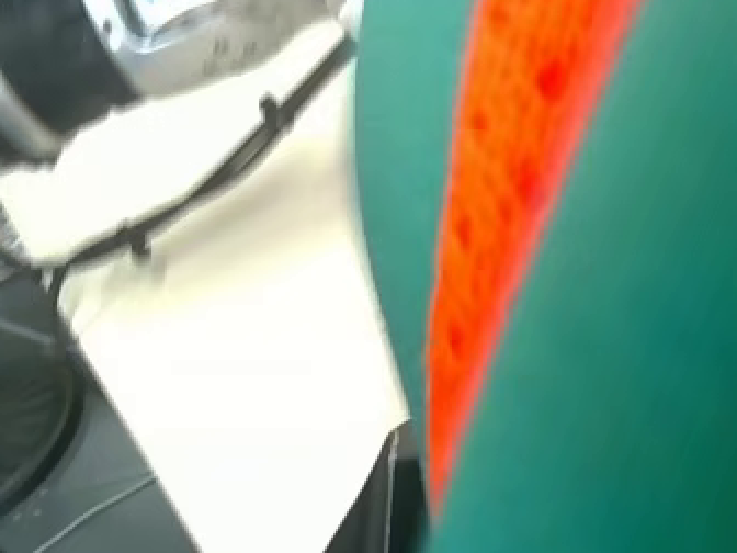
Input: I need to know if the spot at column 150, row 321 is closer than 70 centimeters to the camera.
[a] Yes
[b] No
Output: a
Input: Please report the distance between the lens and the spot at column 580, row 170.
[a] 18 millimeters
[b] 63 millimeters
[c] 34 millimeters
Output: b
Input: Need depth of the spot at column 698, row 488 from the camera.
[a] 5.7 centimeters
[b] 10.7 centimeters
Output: a
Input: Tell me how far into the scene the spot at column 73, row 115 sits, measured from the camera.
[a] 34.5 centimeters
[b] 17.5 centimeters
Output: a
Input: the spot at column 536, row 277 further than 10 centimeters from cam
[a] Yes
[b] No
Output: b
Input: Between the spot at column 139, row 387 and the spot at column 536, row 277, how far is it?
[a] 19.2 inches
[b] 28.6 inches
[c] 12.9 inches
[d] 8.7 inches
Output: c
